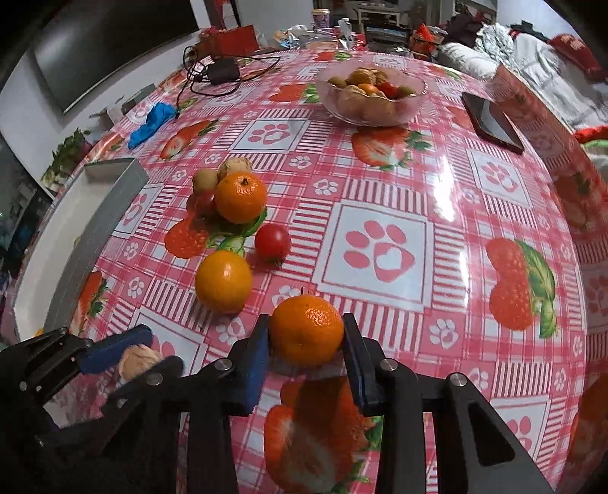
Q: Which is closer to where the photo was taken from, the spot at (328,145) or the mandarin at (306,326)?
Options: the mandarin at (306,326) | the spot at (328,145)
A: the mandarin at (306,326)
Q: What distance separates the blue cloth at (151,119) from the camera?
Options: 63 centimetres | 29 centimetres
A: 29 centimetres
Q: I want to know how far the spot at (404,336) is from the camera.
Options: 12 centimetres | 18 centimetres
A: 12 centimetres
